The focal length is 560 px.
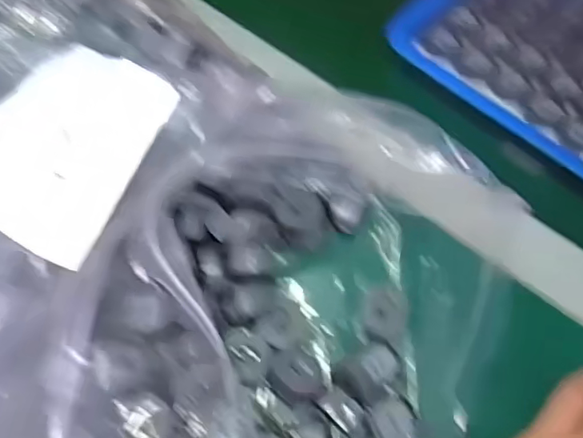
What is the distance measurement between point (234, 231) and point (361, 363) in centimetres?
9.9

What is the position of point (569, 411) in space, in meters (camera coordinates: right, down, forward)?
(0.122, 0.085, 0.244)

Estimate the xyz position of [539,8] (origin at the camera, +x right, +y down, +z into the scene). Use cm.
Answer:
(18.5, -15.7, 40.9)

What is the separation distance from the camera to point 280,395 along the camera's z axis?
292 millimetres

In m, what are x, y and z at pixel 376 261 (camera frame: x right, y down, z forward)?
(0.051, 0.025, 0.337)

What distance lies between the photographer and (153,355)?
277 mm

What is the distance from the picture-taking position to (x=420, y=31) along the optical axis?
1.340 ft

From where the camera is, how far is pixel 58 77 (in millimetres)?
226

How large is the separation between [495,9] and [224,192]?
25.3cm

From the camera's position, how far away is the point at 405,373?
30.3 cm

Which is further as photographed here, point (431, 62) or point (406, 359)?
point (431, 62)

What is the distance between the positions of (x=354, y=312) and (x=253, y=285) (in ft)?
0.194

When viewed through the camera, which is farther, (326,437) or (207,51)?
(207,51)

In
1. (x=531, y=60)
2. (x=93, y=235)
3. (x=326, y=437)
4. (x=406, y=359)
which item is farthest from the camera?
(x=531, y=60)

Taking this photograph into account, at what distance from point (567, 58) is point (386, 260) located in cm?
20.4

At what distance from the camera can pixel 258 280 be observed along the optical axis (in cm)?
31.6

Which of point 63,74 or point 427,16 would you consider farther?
point 427,16

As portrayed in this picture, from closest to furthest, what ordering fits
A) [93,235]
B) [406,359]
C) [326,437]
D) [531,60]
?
[93,235], [326,437], [406,359], [531,60]

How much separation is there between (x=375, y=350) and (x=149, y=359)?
0.118m

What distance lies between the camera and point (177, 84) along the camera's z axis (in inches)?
12.22

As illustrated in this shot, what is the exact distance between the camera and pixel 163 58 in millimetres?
308

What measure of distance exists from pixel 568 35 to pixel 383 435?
1.012 ft

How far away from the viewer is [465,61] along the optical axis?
398mm
